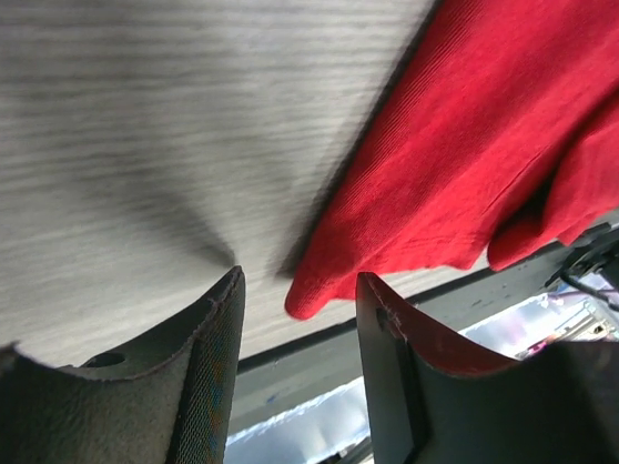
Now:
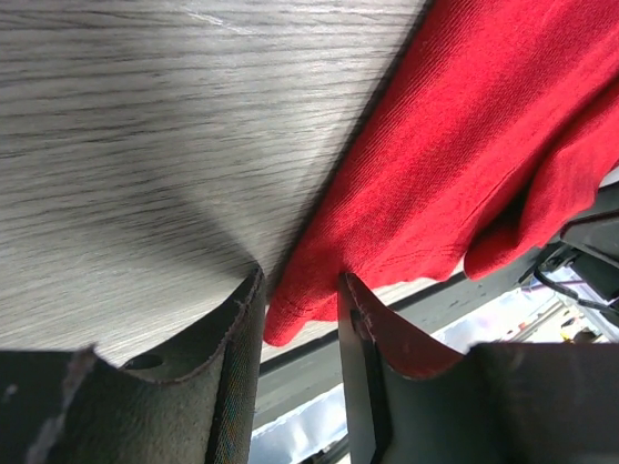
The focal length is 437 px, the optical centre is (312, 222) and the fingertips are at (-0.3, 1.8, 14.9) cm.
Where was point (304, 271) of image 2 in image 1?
[329, 242]
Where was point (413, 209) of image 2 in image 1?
[436, 184]
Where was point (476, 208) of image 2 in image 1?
[500, 194]
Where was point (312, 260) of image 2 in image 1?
[336, 230]
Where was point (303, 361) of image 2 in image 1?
[323, 346]
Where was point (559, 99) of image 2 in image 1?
[585, 82]
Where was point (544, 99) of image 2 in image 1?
[568, 77]
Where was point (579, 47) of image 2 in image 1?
[605, 23]
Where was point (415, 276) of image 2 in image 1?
[437, 264]
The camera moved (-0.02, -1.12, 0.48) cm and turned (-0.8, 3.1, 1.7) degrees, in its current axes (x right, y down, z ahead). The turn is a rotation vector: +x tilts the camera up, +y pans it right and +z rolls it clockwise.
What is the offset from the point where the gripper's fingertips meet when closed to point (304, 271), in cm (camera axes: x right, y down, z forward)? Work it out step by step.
In image 1: (329, 242)
Lens distortion: small
Without the rotation = (329, 242) rotated by (0.8, -3.1, -1.7) degrees = (306, 236)
Parallax in y = 236 - 271 = -35 px
Pixels from centre = 236 - 222 = 14 px
Depth = (focal length × move down - pixels from centre × move ahead) / parallax = (437 × (-1.12) - 14 × 0.48) / (-35) = (-489.44 - 6.72) / (-35) = -496.16 / (-35) = 14.2 cm
Right of the camera = (x - centre x) × depth / focal length = (304 - 312) × 14.2 / 437 = -0.3 cm
Down from the camera = (y - centre y) × depth / focal length = (271 - 222) × 14.2 / 437 = 1.6 cm
From the fingertips = (right, down, depth) - fingertips = (-0.3, 1.6, 14.2) - (-0.3, 1.8, 14.9) = (0.0, -0.2, -0.7) cm
Between the fingers? yes
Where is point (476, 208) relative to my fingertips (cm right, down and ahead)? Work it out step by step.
In image 1: (500, 194)
Lens distortion: small
Without the rotation = (500, 194) rotated by (0.8, -3.1, -1.7) degrees = (472, 183)
Parallax in y = 183 - 208 = -25 px
Pixels from centre = 183 - 222 = -39 px
Depth = (focal length × move down - pixels from centre × move ahead) / parallax = (437 × (-1.12) - (-39) × 0.48) / (-25) = (-489.44 - (-18.72)) / (-25) = -470.72 / (-25) = 18.8 cm
Right of the camera = (x - centre x) × depth / focal length = (476 - 312) × 18.8 / 437 = 7.1 cm
Down from the camera = (y - centre y) × depth / focal length = (208 - 222) × 18.8 / 437 = -0.6 cm
From the fingertips = (right, down, depth) - fingertips = (7.1, -0.6, 18.8) - (-0.3, 1.8, 14.9) = (7.4, -2.4, 3.9) cm
Between the fingers? no
